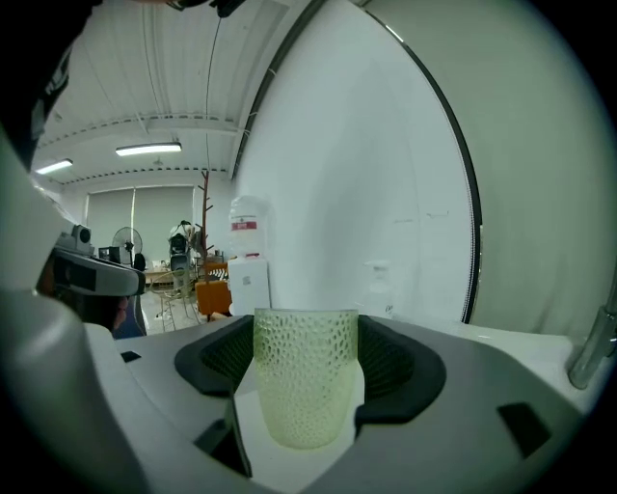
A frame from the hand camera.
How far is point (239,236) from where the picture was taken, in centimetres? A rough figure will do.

About 101 cm.

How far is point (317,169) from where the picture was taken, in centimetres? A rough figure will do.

About 51 cm.

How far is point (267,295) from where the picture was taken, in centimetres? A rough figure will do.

About 104 cm.

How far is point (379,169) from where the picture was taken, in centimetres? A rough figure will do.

About 30 cm.

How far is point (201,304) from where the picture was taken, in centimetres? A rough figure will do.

About 134 cm.

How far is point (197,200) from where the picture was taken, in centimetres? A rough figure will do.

About 308 cm.

